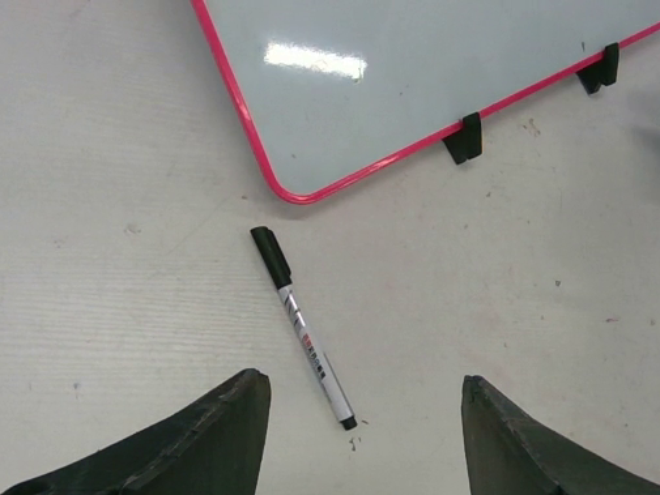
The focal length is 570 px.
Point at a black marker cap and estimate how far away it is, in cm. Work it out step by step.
Position in the image: (271, 251)
Endpoints: (259, 227), (286, 285)
Size in pixels = sqrt((286 - 259)^2 + (285 - 227)^2) = 64 px
True size: about 4.1 cm
Depth = focal length * true size / size in pixels = 570 * 4.1 / 64 = 36.5 cm
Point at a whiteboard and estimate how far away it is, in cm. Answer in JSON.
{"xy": [358, 75], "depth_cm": 39.1}
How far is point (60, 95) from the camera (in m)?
0.342
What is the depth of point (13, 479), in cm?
30.5
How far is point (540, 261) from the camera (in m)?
0.434
